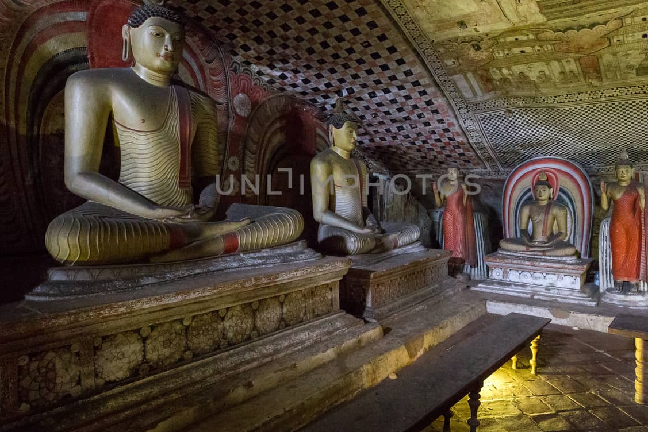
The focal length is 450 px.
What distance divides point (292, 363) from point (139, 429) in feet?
2.58

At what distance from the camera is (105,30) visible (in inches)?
133

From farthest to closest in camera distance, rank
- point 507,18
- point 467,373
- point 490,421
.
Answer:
point 507,18
point 490,421
point 467,373

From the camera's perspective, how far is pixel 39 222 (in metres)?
3.21

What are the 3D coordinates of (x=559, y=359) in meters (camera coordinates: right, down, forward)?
(1.92, 1.16, 3.63)

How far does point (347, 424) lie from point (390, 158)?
4635 mm

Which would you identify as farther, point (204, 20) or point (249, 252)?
point (204, 20)

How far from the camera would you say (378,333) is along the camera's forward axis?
2.90m

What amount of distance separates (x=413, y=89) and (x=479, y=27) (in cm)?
103

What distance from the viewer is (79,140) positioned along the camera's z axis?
2482 millimetres

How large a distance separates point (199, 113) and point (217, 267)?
1.11 metres

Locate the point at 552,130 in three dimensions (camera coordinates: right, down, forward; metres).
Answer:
(2.60, -0.98, 4.88)

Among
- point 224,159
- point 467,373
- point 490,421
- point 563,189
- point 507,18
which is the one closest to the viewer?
point 467,373

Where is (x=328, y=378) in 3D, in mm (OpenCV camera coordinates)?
(27, 813, 2327)

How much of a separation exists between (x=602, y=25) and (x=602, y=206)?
2.03 meters

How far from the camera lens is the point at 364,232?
376 cm

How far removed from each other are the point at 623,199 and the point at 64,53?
526 centimetres

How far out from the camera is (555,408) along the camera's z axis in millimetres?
2882

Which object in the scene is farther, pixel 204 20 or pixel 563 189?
pixel 563 189

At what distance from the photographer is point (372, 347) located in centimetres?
276

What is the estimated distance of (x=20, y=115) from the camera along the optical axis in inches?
120

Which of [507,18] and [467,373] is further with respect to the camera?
[507,18]

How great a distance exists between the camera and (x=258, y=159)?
15.6 ft
